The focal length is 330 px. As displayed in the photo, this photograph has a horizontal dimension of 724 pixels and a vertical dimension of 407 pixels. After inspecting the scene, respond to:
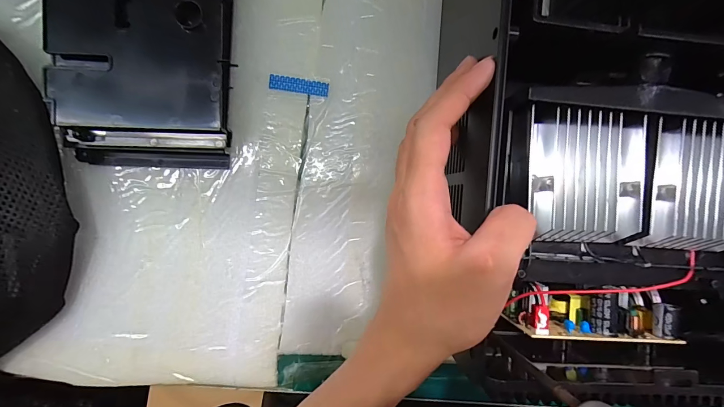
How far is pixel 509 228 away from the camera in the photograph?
14.9 centimetres

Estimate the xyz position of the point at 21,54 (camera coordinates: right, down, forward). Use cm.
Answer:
(-25.2, -11.0, 24.7)

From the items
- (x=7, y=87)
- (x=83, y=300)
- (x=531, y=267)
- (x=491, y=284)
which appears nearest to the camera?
(x=491, y=284)

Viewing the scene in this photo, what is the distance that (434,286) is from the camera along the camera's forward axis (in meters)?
0.152

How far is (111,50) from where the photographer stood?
24.3 cm

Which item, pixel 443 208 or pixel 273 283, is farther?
pixel 273 283

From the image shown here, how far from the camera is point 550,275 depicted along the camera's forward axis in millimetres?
203

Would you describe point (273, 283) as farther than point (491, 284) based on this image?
Yes

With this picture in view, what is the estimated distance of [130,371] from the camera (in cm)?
27.0

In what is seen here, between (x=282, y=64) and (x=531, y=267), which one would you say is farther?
(x=282, y=64)

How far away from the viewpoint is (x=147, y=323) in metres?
0.275

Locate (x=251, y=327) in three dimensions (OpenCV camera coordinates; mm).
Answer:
(-93, 104, 281)

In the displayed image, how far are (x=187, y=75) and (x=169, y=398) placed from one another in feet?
1.859

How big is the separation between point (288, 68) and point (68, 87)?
0.158 metres

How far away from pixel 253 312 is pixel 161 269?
8.3cm

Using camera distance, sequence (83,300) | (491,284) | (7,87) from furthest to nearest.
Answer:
(83,300)
(7,87)
(491,284)

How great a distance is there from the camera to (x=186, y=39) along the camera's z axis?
248 mm

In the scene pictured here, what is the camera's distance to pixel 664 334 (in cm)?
20.9

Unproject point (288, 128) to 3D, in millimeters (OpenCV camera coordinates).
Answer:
(-62, -63, 281)

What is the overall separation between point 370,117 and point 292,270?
0.483 feet

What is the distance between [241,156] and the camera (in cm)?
27.7

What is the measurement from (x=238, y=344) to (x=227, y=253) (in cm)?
7.7

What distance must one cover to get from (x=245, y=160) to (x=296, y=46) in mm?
105
